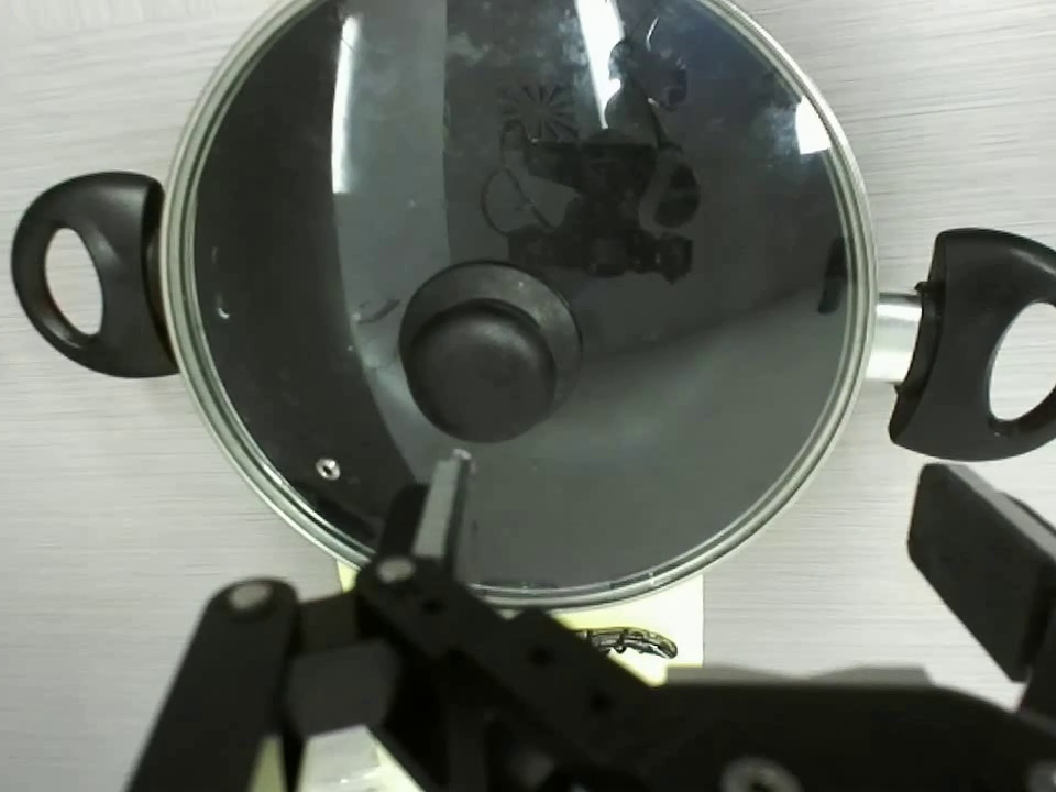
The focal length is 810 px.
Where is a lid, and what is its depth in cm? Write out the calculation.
Position in the image: (691, 374)
Edges: (168, 306), (875, 306)
Span in pixels = 875 - 168 = 707 px
Physical span ≈ 24.8 cm
Distance = focal length × physical span / span in pixels = 810 × 24.8 / 707 = 28.4 cm
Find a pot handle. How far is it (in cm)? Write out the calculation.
Position in the image: (957, 367)
Edges: (986, 459), (1032, 241)
Span in pixels = √((1032 - 986)² + (459 - 241)²) = 223 px
Physical span ≈ 7.6 cm
Distance = focal length × physical span / span in pixels = 810 × 7.6 / 223 = 27.6 cm
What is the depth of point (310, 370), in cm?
31.0
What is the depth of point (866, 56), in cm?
34.3
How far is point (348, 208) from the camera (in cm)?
28.7
